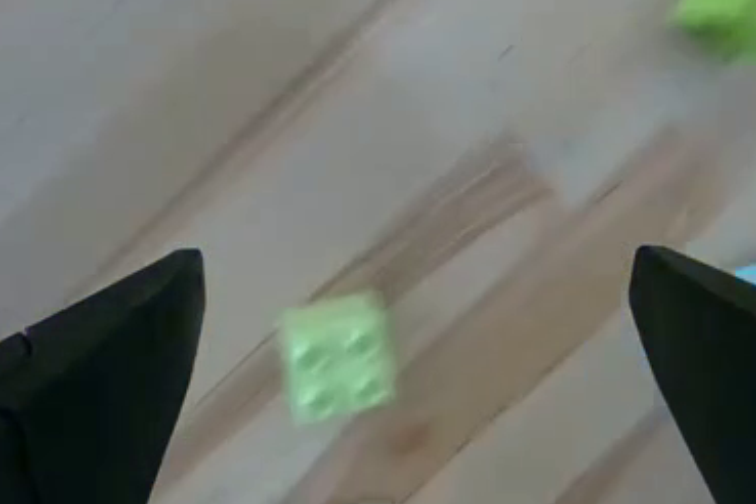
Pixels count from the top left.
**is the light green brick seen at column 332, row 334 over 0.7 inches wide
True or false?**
True

